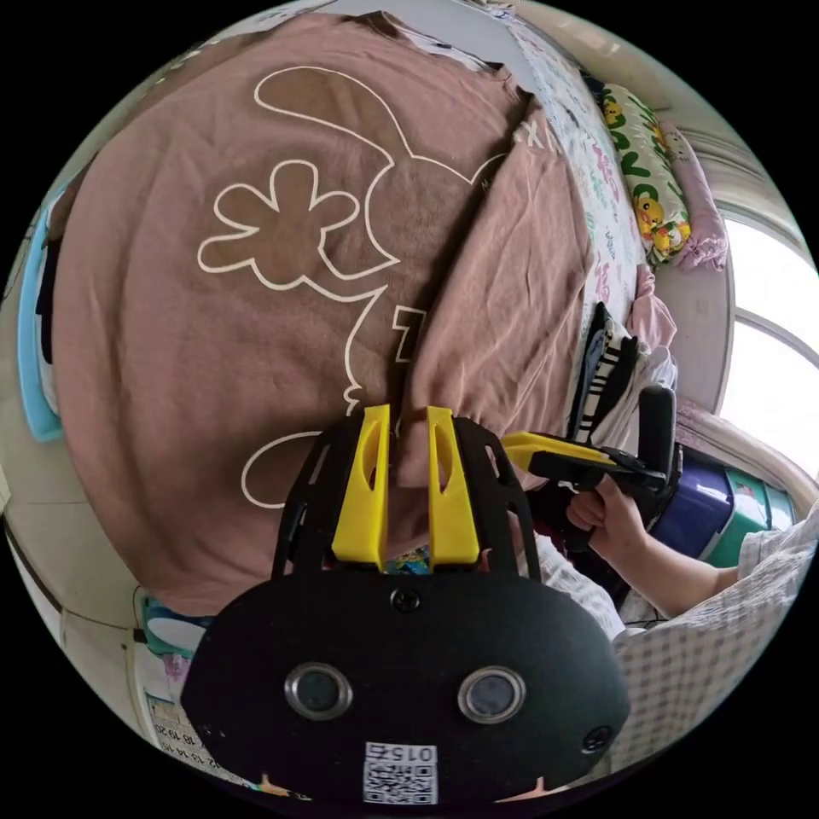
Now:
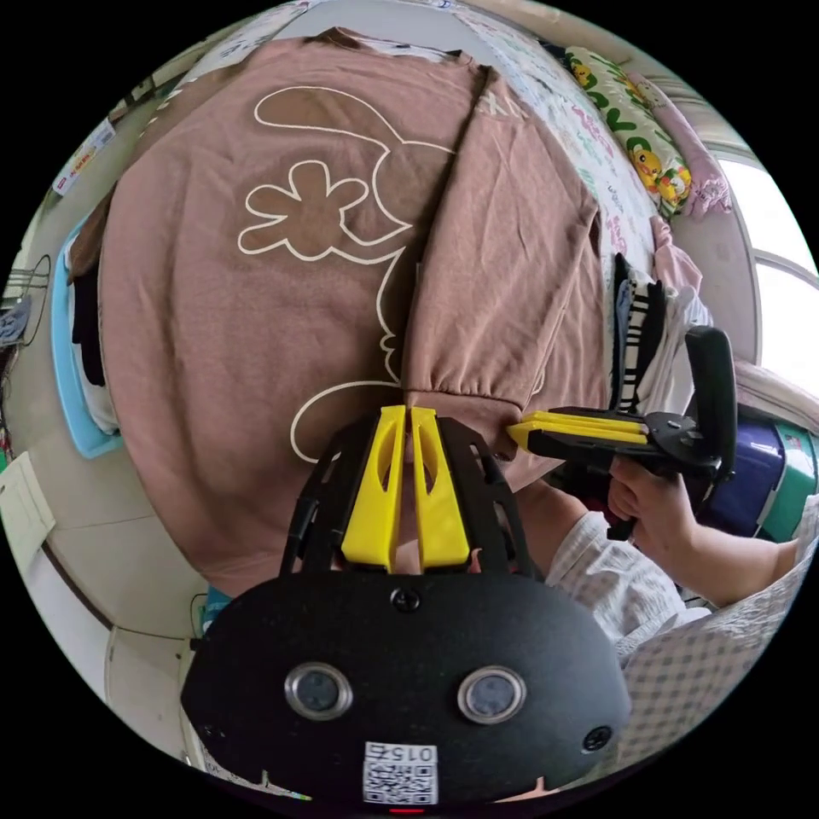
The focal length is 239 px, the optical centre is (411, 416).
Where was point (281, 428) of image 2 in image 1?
[231, 473]
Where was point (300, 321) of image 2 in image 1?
[258, 361]
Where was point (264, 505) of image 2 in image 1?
[214, 543]
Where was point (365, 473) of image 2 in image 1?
moved
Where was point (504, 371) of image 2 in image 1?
moved
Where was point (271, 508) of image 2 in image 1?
[221, 546]
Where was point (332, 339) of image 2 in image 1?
[292, 385]
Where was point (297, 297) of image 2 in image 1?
[257, 332]
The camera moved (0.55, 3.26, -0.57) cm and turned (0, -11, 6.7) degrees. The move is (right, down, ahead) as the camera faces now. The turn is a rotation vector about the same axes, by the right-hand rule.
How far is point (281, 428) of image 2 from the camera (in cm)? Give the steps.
In image 1: (231, 473)
Lens distortion: too large to triangulate
Estimated depth ≈ 12.4 cm
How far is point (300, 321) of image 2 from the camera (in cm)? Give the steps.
In image 1: (258, 361)
Lens distortion: too large to triangulate
Estimated depth ≈ 11.5 cm
